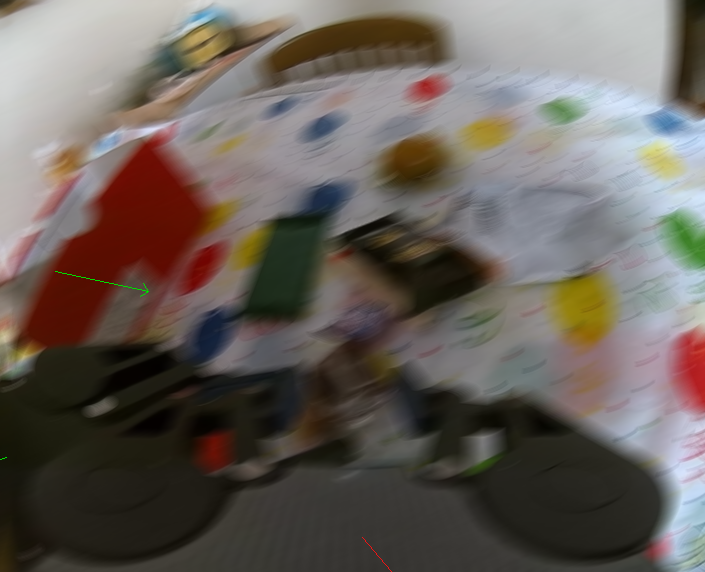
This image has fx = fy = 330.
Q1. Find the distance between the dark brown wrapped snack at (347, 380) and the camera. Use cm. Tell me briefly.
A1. 15.3 centimetres or so.

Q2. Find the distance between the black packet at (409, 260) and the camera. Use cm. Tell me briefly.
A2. 16.4 centimetres or so.

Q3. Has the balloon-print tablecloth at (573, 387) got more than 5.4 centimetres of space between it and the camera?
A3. Yes.

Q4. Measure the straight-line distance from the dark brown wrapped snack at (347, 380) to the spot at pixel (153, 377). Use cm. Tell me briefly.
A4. approx 9.5 centimetres

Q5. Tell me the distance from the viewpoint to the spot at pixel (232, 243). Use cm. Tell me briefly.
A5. Looks like 27.0 centimetres.

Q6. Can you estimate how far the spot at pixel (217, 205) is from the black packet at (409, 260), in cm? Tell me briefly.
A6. About 23.9 centimetres, straight-line.

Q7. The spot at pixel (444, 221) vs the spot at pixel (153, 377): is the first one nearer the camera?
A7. No.

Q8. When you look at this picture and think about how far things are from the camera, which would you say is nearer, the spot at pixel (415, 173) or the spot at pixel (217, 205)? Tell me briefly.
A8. The spot at pixel (415, 173), I think.

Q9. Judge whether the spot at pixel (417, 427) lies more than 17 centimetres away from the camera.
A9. No.

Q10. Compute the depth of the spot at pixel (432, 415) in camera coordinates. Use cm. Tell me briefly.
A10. Close to 8.8 centimetres.

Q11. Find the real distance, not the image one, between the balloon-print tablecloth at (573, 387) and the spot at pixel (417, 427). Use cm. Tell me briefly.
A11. About 10.3 centimetres.

